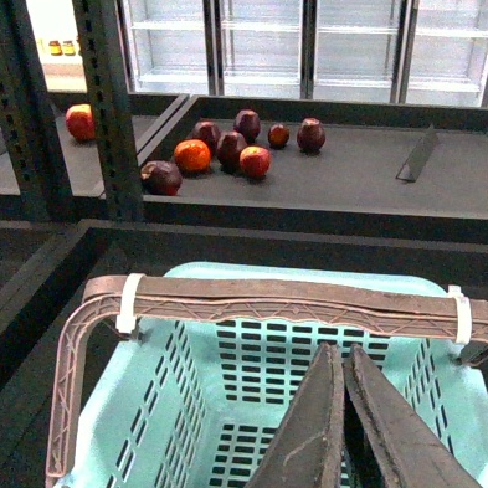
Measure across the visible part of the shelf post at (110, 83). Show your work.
True span ≈ 6.0 cm
Edges: (87, 87), (125, 82)
Span in the image = √((125 − 87)² + (87 − 82)²) = 38 px
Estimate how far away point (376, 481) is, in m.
0.07
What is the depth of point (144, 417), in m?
0.42
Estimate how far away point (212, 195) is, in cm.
111.4
